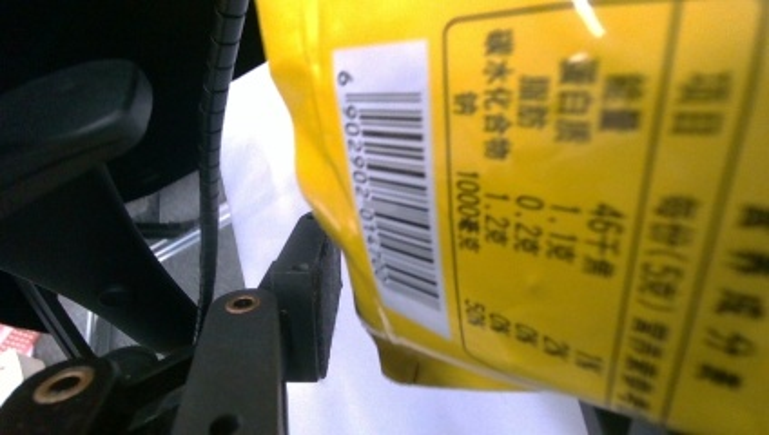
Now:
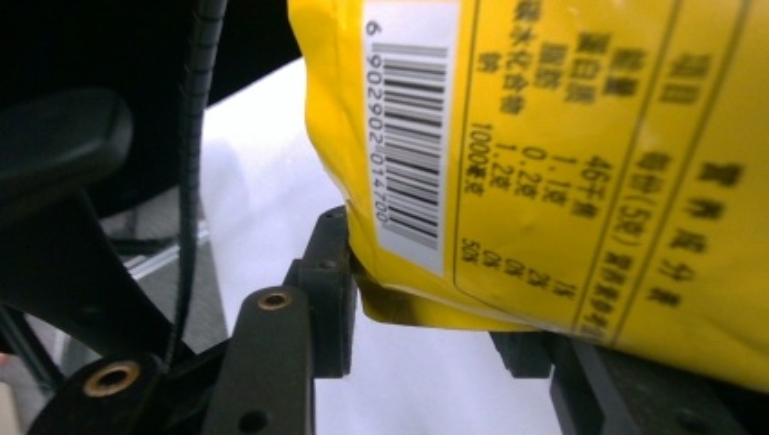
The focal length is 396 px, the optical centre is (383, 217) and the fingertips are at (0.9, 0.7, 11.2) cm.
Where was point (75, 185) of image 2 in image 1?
[93, 161]
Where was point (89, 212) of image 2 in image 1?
[113, 194]
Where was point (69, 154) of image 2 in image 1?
[88, 128]
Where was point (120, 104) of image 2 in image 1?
[139, 75]
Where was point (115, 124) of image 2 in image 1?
[134, 95]
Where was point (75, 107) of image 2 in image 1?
[93, 79]
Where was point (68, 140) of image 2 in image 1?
[86, 113]
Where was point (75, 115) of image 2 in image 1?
[93, 87]
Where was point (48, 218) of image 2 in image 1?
[71, 197]
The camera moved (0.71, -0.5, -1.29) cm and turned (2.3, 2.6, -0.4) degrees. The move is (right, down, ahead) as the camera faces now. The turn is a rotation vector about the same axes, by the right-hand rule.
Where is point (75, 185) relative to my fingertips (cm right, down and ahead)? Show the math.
In image 1: (93, 161)
Lens distortion: small
With the camera's turn undone = (93, 161) rotated by (-2.3, -2.6, 0.4) degrees = (66, 173)
Disparity in y = 173 - 185 = -12 px
Pixels from centre = 173 - 217 = -44 px
Depth = (focal length * move down - pixels from centre * move ahead) / disparity = (396 * (-0.5) - (-44) * (-1.29)) / (-12) = (-198 - 56.76) / (-12) = -254.76 / (-12) = 21.2 cm
Right of the camera ≈ -16.7 cm
Down from the camera ≈ -1.7 cm
Offset = (right, down, depth) - fingertips = (-16.7, -1.7, 21.2) - (0.9, 0.7, 11.2) = (-17.6, -2.4, 10.0) cm
Is that point where the fingertips would close? no
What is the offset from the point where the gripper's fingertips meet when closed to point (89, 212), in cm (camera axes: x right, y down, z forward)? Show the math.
In image 1: (113, 194)
Lens distortion: small
With the camera's turn undone = (113, 194) rotated by (-2.3, -2.6, 0.4) degrees = (86, 207)
Disparity in y = 207 - 212 = -5 px, too small to triangulate
Estimated depth ≈ 26.1 cm
Right of the camera ≈ -19.6 cm
Down from the camera ≈ -0.3 cm
Offset = (right, down, depth) - fingertips = (-19.6, -0.3, 26.1) - (0.9, 0.7, 11.2) = (-20.5, -1.0, 14.9) cm
Is that point where the fingertips would close? no
